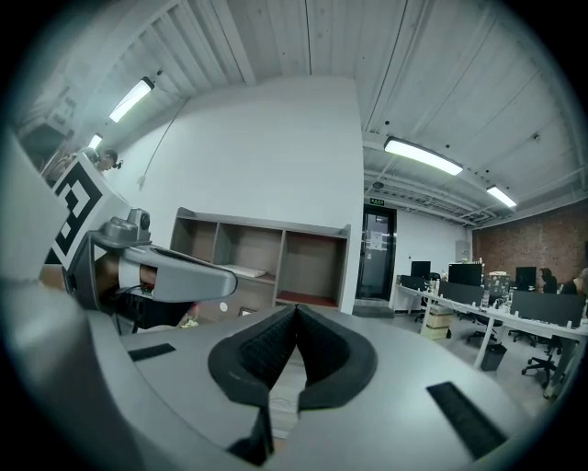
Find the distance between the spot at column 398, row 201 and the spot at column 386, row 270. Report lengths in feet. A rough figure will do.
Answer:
6 feet
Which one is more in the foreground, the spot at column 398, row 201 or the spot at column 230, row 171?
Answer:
the spot at column 230, row 171
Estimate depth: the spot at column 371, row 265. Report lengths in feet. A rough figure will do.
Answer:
10 feet
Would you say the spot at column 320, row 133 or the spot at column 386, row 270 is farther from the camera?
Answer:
the spot at column 386, row 270
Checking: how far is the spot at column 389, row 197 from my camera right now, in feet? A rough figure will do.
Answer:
10 feet
